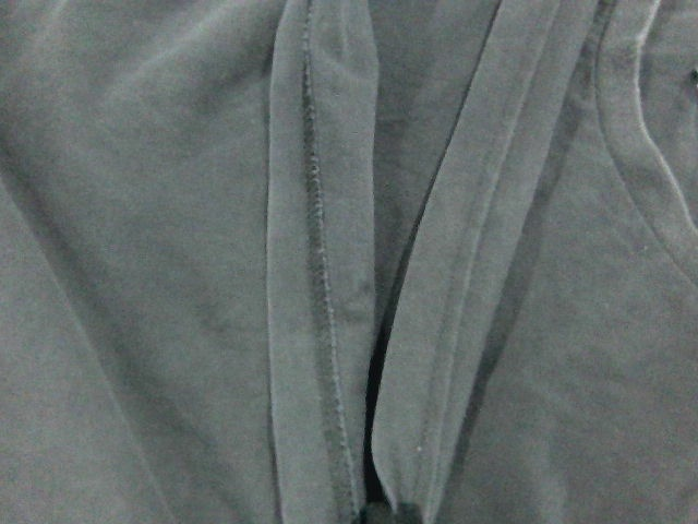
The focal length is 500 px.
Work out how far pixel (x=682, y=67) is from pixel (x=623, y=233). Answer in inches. 2.9 in.
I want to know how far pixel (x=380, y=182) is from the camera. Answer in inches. 7.3 in.
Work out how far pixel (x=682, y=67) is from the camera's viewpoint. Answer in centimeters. 19.1 cm.
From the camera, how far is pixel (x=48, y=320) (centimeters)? 16.7 cm.
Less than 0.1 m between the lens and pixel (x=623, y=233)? No.
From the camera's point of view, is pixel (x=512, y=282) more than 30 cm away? No.
